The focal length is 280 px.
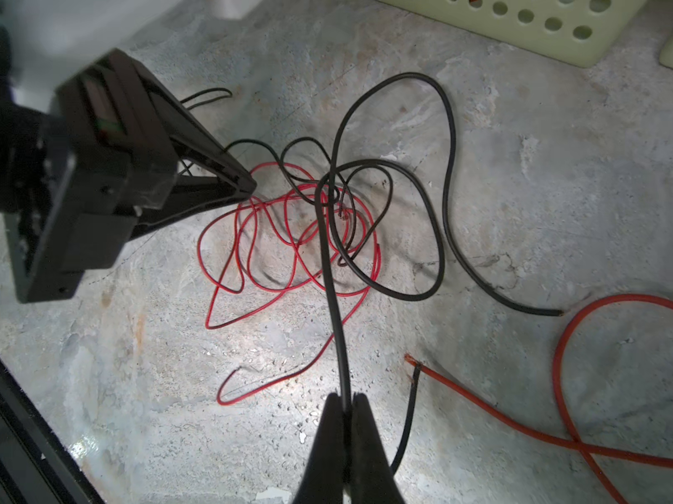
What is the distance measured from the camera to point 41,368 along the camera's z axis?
9.31 inches

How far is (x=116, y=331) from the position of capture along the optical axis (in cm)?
22.2

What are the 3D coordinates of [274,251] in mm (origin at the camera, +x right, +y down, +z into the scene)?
(-42, 0, 195)

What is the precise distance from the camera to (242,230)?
0.20 m

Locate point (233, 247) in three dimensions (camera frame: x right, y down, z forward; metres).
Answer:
(-0.073, -0.003, 0.204)

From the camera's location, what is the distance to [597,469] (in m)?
0.13

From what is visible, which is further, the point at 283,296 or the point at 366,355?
the point at 283,296

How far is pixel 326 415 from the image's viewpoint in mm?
83

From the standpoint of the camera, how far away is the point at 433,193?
17.2 cm

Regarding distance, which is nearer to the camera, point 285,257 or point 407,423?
point 407,423

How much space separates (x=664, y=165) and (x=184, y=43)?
1.147ft

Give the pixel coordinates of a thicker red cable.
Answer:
(555, 357)

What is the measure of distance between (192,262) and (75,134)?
0.462 ft

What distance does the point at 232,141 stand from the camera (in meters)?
0.22

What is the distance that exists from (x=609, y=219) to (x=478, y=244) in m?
0.07

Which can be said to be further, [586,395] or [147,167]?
[586,395]

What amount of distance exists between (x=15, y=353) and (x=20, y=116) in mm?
261

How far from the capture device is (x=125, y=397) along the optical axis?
0.689ft
